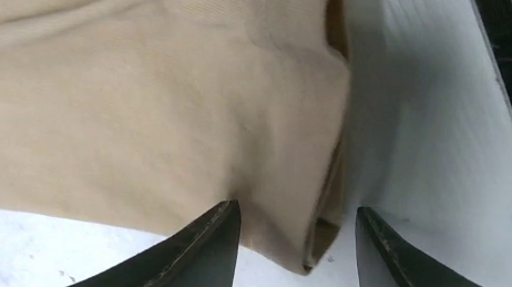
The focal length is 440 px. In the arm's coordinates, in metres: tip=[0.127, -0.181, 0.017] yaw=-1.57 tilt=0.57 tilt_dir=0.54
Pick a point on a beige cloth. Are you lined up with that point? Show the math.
Beige cloth: pixel (153, 77)
Where the gripper would land: (295, 215)
Offset right in the picture ≈ -0.054 m
Offset up in the picture ≈ 0.043 m
Picture right, in the arm's axes = (cos(yaw), sin(yaw)) = (cos(-1.57), sin(-1.57)) = (0.001, -1.000)
Picture up, in the arm's axes = (-sin(yaw), cos(yaw)) = (1.000, 0.001)
Move = offset right × picture right + offset up × picture up = -0.054 × (0.001, -1.000) + 0.043 × (1.000, 0.001) = (0.043, 0.054) m
Goal = tip + move = (0.127, -0.181) + (0.043, 0.054) = (0.170, -0.127) m
Distance to move = √(0.043² + 0.054²) = 0.069 m
Lined up (within 0.02 m)? 0.069 ≥ 0.02, so no
